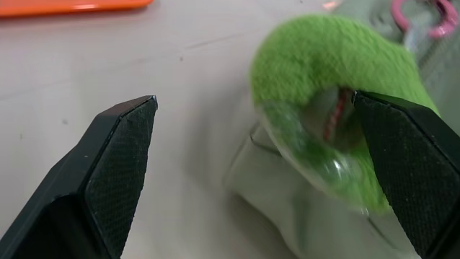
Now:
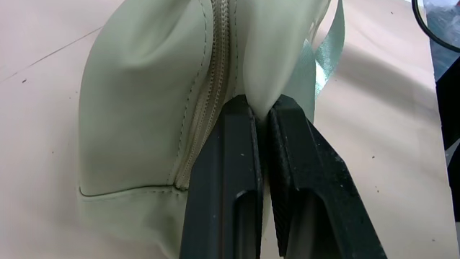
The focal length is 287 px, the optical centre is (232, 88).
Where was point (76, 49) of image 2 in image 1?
[221, 46]
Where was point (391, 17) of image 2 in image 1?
out of view
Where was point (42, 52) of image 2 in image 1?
[195, 41]
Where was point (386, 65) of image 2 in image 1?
out of view
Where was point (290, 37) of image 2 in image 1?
out of view
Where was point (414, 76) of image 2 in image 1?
out of view
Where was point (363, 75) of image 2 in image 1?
out of view
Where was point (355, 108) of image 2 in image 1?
out of view
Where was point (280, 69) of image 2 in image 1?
out of view
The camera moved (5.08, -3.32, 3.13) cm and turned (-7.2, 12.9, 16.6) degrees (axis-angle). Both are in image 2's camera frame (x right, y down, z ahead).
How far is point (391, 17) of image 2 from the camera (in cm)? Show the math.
Same point in image 1: out of view, so can't triangulate
Estimated depth ≈ 50.8 cm
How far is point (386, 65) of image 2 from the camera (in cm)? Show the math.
Same point in image 1: out of view, so can't triangulate
Estimated depth ≈ 38.3 cm
